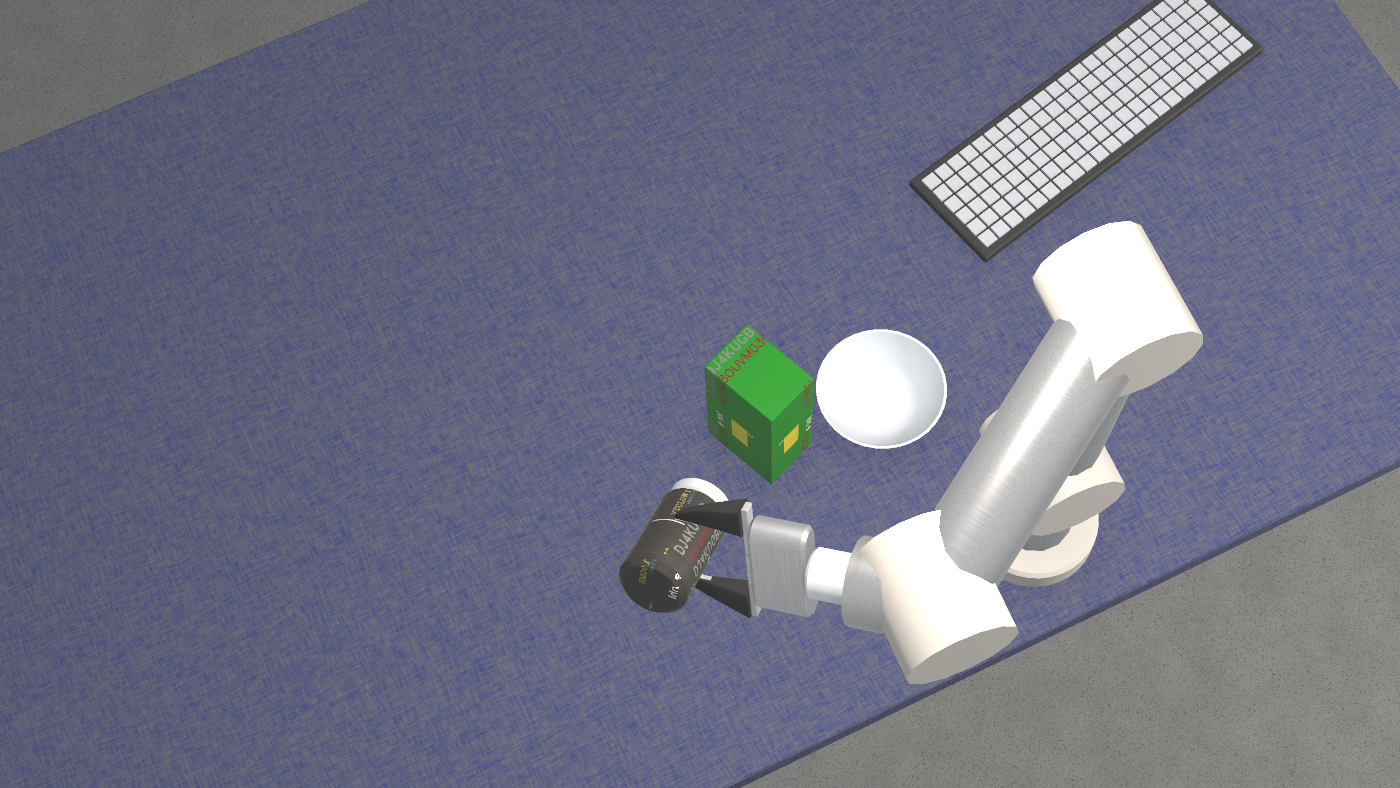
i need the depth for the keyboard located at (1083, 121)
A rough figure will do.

The camera is 2.5 m from the keyboard located at (1083, 121).

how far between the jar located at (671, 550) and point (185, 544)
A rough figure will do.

Estimated: 0.7 m.

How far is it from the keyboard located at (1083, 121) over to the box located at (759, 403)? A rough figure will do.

Straight line: 0.6 m.

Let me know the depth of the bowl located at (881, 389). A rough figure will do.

It's roughly 2.4 m from the lens.

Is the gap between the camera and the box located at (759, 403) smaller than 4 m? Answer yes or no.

yes

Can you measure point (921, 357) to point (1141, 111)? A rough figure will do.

Straight line: 0.4 m.

